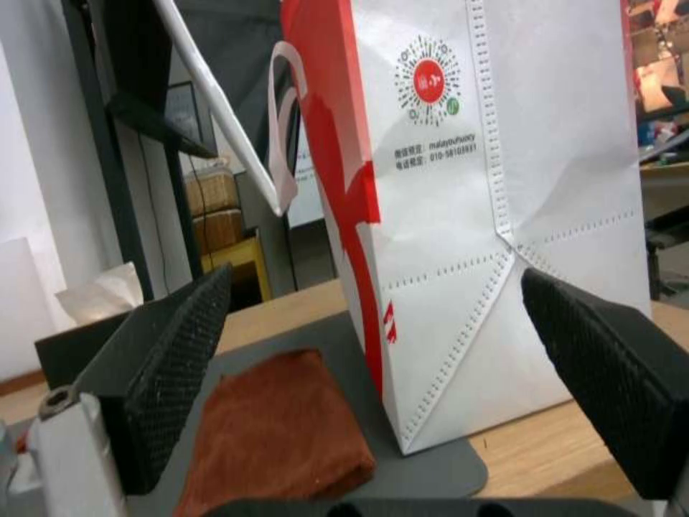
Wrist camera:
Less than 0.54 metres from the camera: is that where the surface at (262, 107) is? no
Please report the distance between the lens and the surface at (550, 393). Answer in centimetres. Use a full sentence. The camera is separated from the surface at (550, 393) by 24.4 centimetres.
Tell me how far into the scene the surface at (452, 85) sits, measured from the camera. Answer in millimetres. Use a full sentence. Relative to the camera, the surface at (452, 85) sits at a depth of 230 millimetres.
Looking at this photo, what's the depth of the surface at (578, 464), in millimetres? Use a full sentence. The depth of the surface at (578, 464) is 197 millimetres.
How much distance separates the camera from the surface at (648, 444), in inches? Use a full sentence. The surface at (648, 444) is at a depth of 3.0 inches.
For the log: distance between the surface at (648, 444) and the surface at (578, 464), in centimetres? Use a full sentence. The distance from the surface at (648, 444) to the surface at (578, 464) is 14.9 centimetres.
